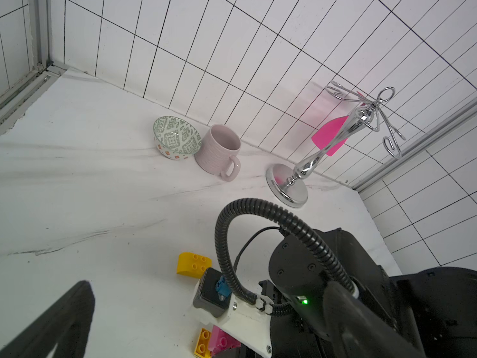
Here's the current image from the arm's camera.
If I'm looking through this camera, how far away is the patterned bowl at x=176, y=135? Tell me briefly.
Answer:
Measured from the camera, the patterned bowl at x=176, y=135 is 53.2 cm away.
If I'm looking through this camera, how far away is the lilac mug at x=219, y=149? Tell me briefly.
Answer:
Measured from the camera, the lilac mug at x=219, y=149 is 50.0 cm away.
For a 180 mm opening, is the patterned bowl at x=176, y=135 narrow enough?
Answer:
Yep
